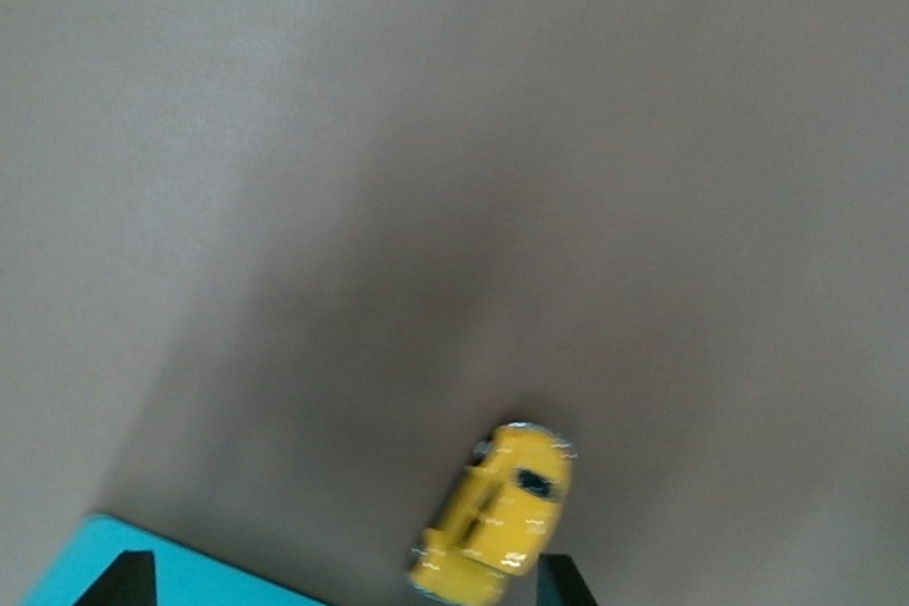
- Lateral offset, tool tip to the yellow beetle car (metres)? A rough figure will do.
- About 0.06m to the right.
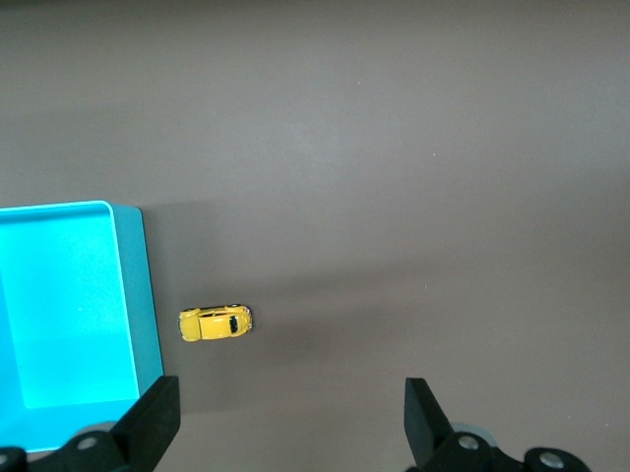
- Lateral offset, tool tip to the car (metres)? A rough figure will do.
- About 0.11m to the left.
